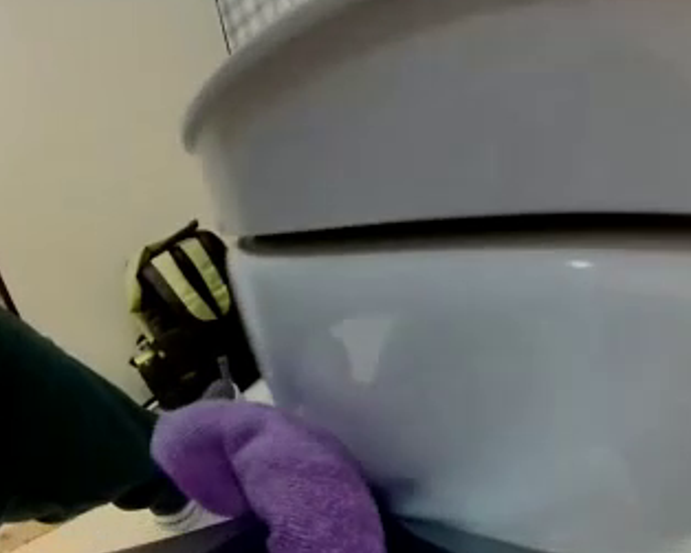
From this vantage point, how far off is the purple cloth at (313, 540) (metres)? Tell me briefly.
Somewhere near 0.065 metres.

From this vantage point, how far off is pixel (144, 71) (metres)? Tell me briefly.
Somewhere near 0.797 metres.

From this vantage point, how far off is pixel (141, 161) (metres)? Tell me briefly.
Somewhere near 0.793 metres.

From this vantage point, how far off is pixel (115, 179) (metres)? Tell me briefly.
Somewhere near 0.732 metres.

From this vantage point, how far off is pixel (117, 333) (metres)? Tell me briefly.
Somewhere near 0.703 metres.

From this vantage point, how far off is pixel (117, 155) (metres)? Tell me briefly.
Somewhere near 0.737 metres.

